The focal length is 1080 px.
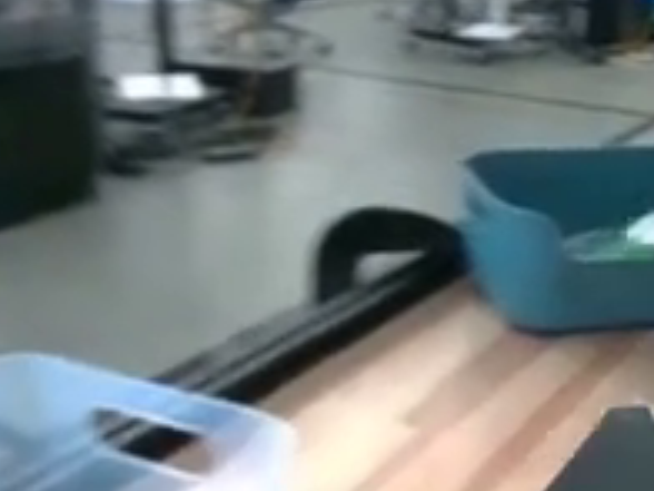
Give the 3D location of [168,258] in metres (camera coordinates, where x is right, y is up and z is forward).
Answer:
(-0.439, -0.043, 3.308)

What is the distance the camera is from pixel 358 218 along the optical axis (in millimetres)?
705

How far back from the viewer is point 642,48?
559.8 centimetres

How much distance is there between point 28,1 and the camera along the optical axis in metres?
4.113

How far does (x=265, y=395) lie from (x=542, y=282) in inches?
6.71

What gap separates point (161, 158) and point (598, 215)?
144.49 inches

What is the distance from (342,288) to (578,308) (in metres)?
0.162

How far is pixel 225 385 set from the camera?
0.554 m

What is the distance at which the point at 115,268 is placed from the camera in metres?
3.259

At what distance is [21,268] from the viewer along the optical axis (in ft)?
10.743

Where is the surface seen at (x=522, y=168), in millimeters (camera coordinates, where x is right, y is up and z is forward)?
(132, 52, 723)

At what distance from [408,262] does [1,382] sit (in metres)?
0.327

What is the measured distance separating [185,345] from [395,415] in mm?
2238

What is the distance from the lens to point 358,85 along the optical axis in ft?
17.774

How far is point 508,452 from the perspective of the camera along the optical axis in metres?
0.502

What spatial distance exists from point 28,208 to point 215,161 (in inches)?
32.98

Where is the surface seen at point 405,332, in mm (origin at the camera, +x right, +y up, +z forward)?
(48, -51, 641)

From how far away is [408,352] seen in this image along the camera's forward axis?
0.615 metres
